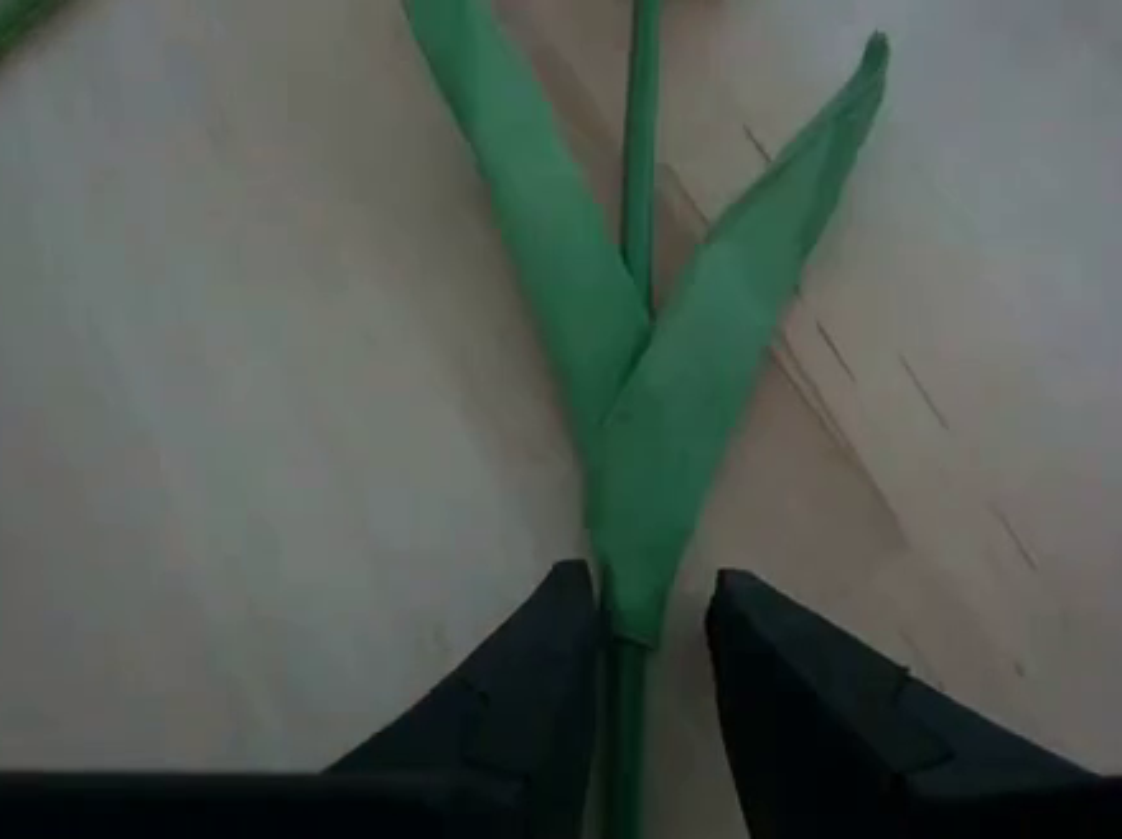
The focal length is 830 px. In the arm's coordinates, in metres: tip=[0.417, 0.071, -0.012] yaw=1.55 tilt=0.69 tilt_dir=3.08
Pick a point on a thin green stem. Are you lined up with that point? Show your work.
Thin green stem: pixel (627, 738)
Spot straight below the gripper: (659, 600)
Gap right in the picture ~ -0.005 m
Gap up in the picture ~ -0.017 m
Picture right, in the arm's axes = (cos(yaw), sin(yaw)) = (cos(1.55), sin(1.55)) = (0.021, 1.000)
Picture up, in the arm's axes = (-sin(yaw), cos(yaw)) = (-1.000, 0.021)
Move = gap right * picture right + gap up * picture up = -0.005 * (0.021, 1.000) + (-0.017) * (-1.000, 0.021) = (0.017, -0.005) m
Target = tip + move = (0.417, 0.071) + (0.017, -0.005) = (0.434, 0.066) m
Length of the move = sqrt(0.017**2 + (-0.005)**2) = 0.018 m
Lined up (within 0.02 m)? 0.018 < 0.02, so yes
